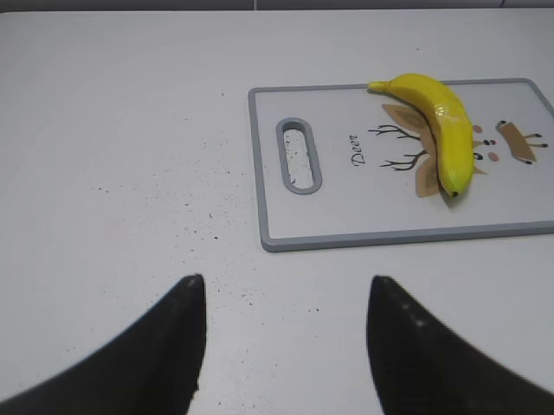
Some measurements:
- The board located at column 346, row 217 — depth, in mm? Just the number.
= 407
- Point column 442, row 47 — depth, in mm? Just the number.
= 603
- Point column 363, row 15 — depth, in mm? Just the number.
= 650
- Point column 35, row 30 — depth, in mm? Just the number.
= 592
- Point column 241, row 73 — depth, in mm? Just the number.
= 551
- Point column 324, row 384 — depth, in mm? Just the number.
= 319
